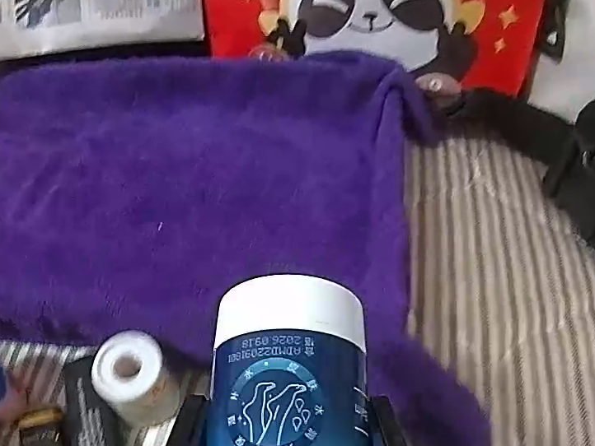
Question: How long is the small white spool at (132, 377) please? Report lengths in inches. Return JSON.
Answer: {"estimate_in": 1.6}

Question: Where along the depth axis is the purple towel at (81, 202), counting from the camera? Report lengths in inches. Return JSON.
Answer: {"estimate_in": 11.2}

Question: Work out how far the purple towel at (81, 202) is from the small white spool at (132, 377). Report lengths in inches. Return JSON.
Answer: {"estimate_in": 5.5}

